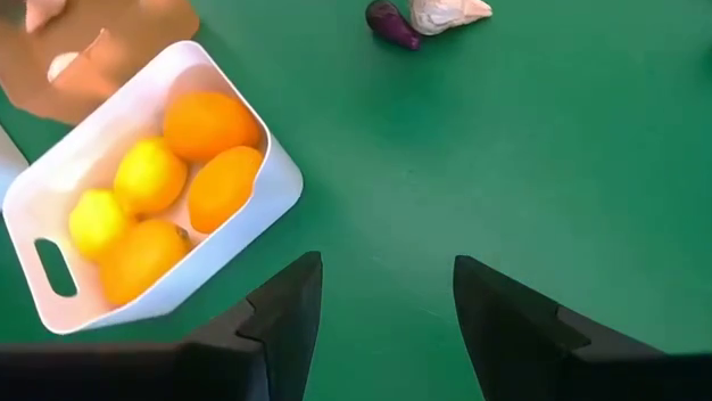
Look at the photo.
Compared with pixel x=432, y=297, pixel x=163, y=19 is farther from the lens by 9.4 cm.
For pixel x=200, y=245 versus pixel x=505, y=352, the deeper object is pixel x=200, y=245.
Pixel x=505, y=352 and pixel x=163, y=19 are 40.9 cm apart.
Taking depth into account, pixel x=432, y=297 and pixel x=611, y=57 are 22.6 cm apart.
The scene depth at pixel x=344, y=267 is 28.3 cm.
The scene depth at pixel x=482, y=49 is 30.5 cm.
